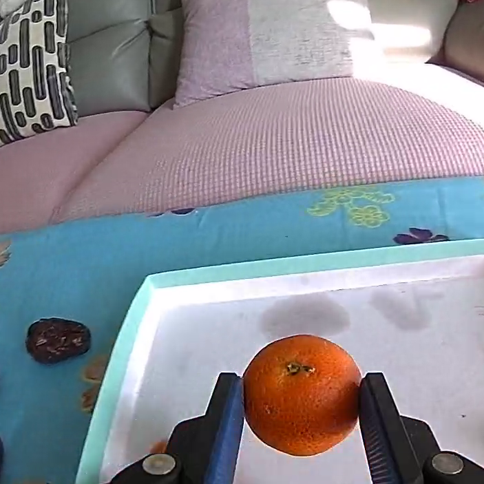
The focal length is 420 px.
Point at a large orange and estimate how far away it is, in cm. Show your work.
Location: (300, 385)
Opposite edges: (301, 334), (301, 455)
Size in the image = 455 − 334 = 121 px
True size ≈ 3.6 cm
Depth = focal length × true size / size in the image = 420 × 3.6 / 121 = 12.5 cm
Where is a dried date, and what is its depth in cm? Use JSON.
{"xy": [51, 339], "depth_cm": 27.9}
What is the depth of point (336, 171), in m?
0.461
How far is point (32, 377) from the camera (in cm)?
27.8
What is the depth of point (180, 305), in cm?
31.3
